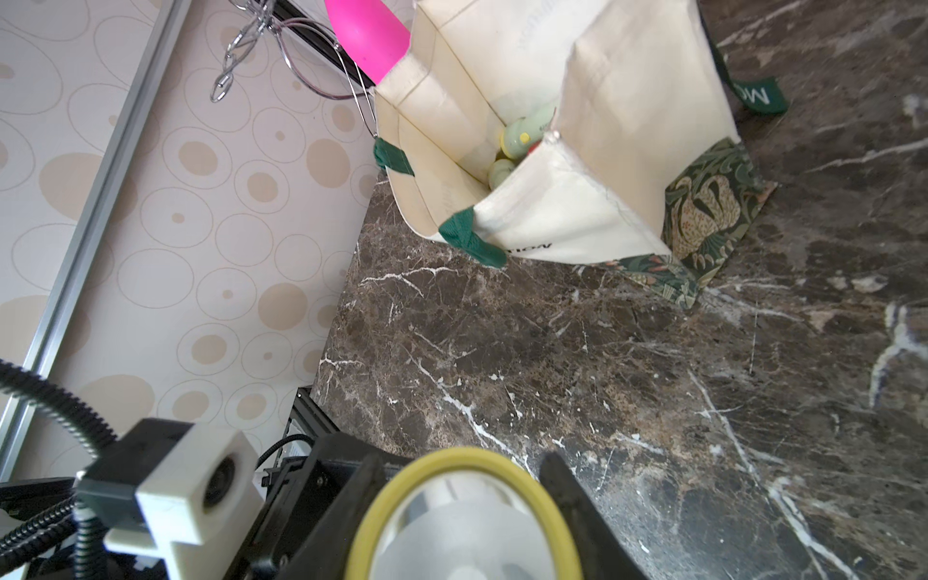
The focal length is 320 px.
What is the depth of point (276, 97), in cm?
69.0
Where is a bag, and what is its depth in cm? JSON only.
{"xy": [639, 192], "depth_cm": 23.4}
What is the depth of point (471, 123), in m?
0.422
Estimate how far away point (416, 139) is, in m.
0.391
